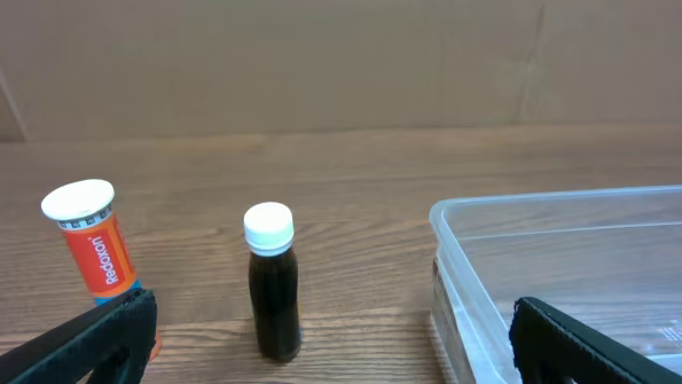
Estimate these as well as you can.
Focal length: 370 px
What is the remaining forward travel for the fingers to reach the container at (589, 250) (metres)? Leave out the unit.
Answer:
0.172
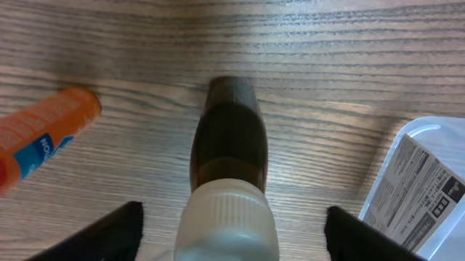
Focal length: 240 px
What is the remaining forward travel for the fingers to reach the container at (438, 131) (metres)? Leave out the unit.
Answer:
0.081
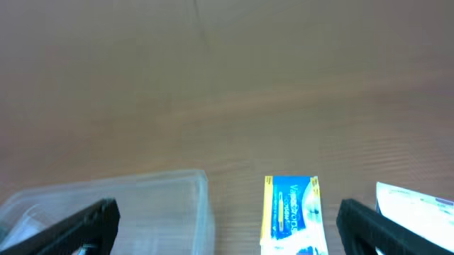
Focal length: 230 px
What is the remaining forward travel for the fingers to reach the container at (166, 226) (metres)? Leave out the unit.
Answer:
0.203
